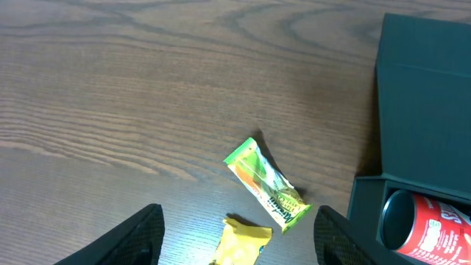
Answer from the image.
<question>In the camera's image, would moving the lid straight to the right head it toward the yellow-and-red packet near <263, 180>?</question>
<answer>no</answer>
<question>To put the yellow-and-red packet near <263, 180> on the opposite side of the lid in the camera's view, should it be moved right or left?</question>
<answer>right</answer>
